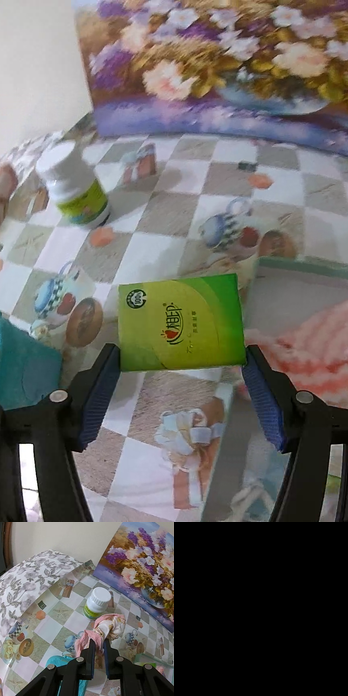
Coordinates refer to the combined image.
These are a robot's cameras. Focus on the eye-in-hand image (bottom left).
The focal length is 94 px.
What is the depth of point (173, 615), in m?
0.40
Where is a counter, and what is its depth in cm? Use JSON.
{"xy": [56, 622], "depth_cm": 25.6}
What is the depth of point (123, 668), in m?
0.06
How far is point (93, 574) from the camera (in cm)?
42.1
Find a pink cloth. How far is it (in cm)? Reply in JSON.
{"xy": [107, 627], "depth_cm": 11.8}
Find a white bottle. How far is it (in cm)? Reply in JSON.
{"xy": [97, 604], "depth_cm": 23.5}
